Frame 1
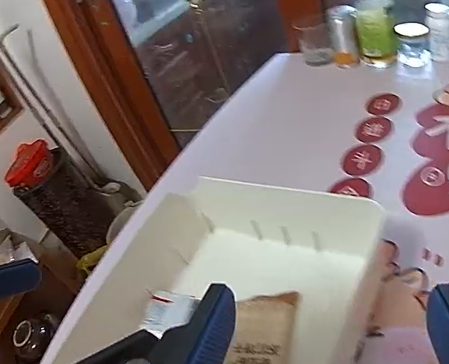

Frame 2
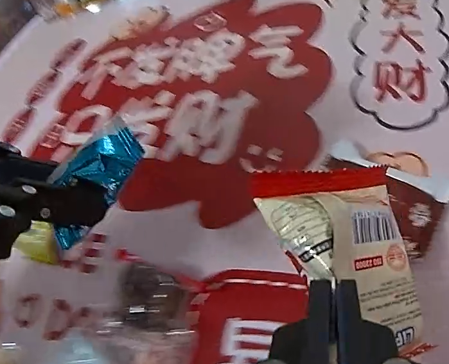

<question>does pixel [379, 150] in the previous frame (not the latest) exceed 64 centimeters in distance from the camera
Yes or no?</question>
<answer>no</answer>
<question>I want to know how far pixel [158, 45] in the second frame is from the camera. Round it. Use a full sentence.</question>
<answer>Along the camera's viewing axis, pixel [158, 45] in the second frame is 42 centimeters out.</answer>
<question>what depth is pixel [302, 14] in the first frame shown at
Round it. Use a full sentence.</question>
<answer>Looking through the camera, pixel [302, 14] in the first frame shown is about 74 centimeters away.</answer>
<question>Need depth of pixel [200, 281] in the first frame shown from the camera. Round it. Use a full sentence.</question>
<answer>As far as I can tell, pixel [200, 281] in the first frame shown is 44 centimeters from the camera.</answer>
